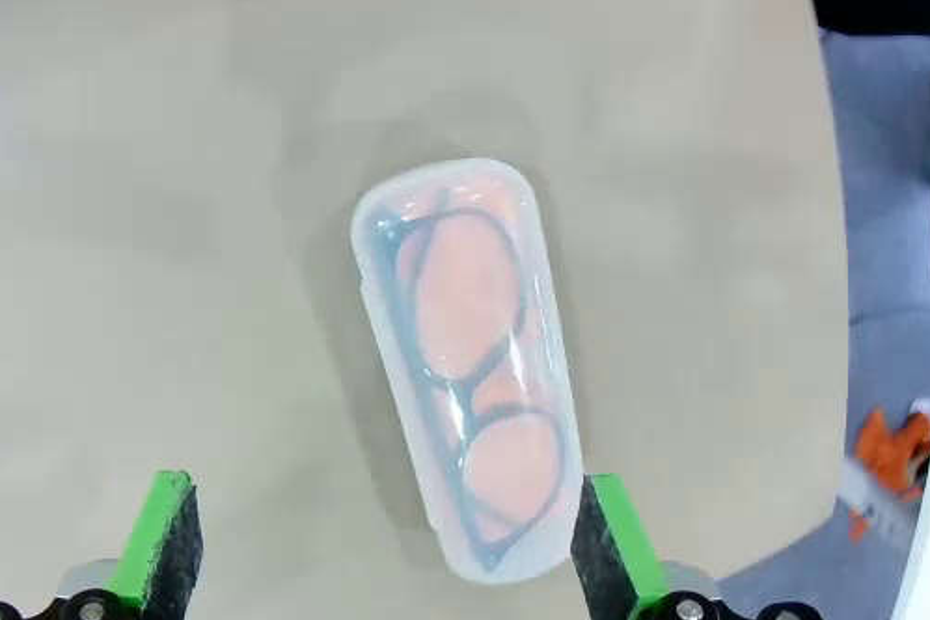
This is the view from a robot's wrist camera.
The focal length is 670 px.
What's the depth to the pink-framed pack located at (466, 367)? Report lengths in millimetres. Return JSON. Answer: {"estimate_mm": 247}
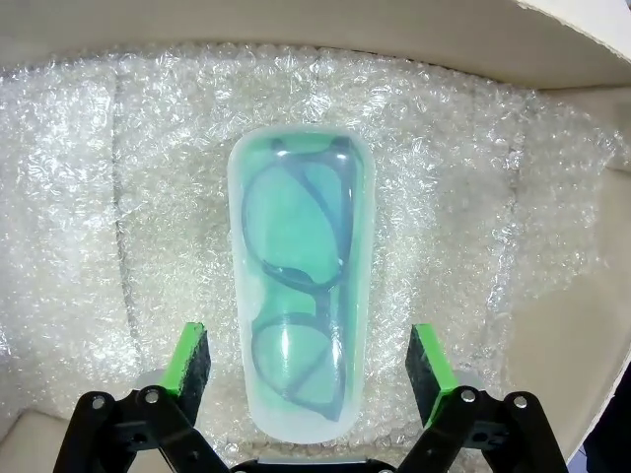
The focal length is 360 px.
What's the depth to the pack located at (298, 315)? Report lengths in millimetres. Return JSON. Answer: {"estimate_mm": 160}
